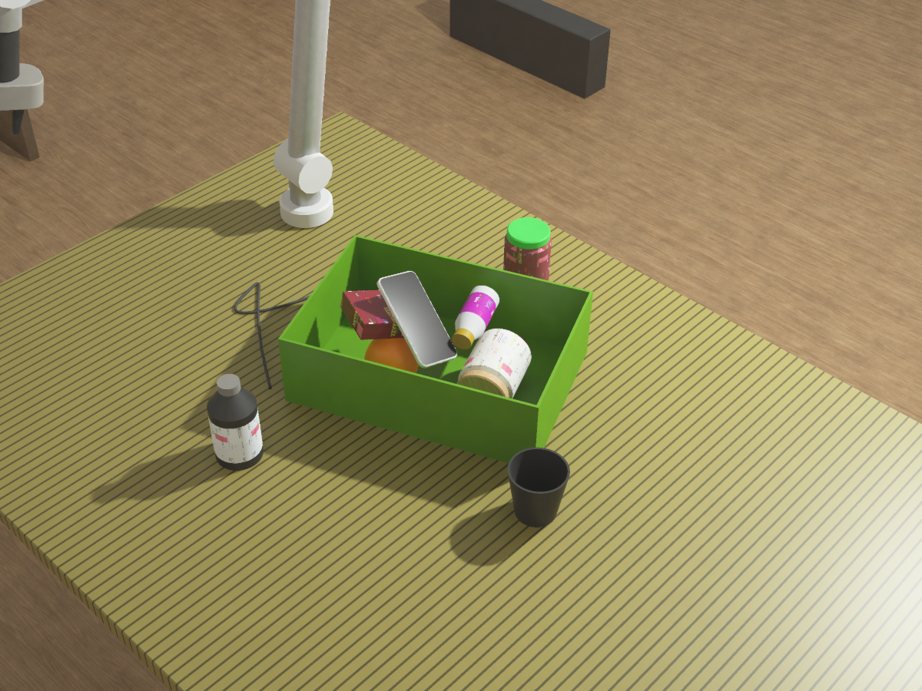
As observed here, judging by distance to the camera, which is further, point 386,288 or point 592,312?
point 592,312

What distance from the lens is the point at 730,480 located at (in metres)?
1.691

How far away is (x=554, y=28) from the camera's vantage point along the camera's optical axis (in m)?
4.086

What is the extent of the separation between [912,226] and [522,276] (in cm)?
219.4

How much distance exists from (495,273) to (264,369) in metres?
0.373

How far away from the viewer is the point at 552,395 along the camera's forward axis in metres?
1.692

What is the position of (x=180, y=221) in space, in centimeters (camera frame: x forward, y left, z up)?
(212.5, 48.2, 21.3)

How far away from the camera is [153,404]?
1.790 m

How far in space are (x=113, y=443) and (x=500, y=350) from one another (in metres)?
0.559

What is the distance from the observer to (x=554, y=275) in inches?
79.70

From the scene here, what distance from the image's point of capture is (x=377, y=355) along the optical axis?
176.9 centimetres

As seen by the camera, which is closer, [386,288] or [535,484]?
[535,484]

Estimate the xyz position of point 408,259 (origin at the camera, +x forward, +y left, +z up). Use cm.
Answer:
(188.9, 8.0, 13.1)

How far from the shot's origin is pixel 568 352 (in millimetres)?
1729

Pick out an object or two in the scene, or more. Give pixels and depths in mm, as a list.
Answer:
- bottle (234, 424): 1637 mm

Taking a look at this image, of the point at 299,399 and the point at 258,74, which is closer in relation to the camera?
the point at 299,399

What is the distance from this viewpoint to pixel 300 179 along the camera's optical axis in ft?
6.687

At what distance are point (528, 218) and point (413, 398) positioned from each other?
41.4cm
